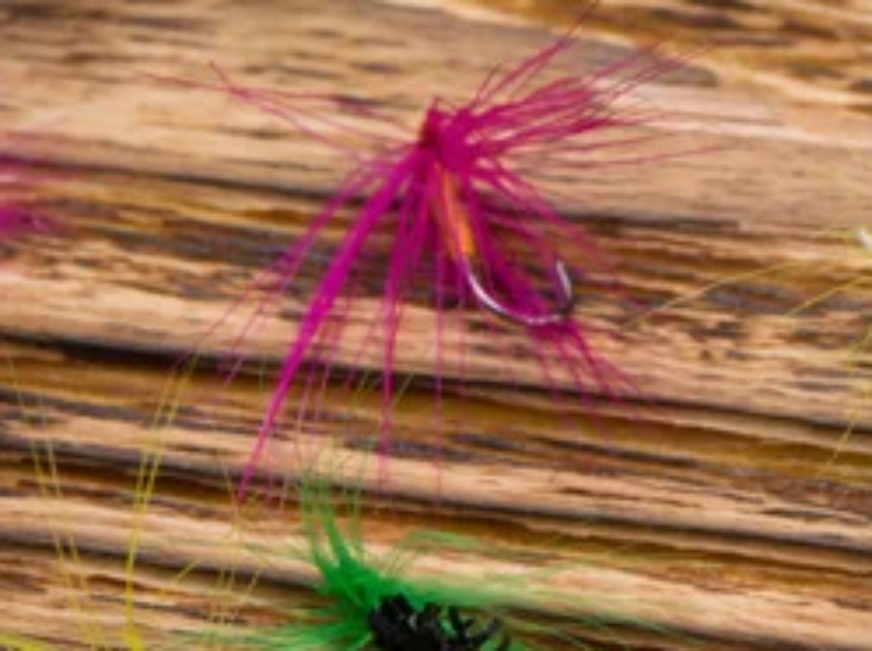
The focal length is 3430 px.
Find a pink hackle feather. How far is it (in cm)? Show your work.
Position in the image: (436, 208)
Edges: (243, 477), (653, 57)
Size in pixels = sqrt((653 - 243)^2 + (477 - 57)^2) = 587 px
Real size ≈ 2.6 cm
Depth = focal length * real size / size in pixels = 3430 * 2.6 / 587 = 15.2 cm
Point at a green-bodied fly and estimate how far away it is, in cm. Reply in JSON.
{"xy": [414, 628], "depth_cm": 14.1}
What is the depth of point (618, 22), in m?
0.158
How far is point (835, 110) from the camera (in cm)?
15.5
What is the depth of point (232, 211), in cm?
15.4
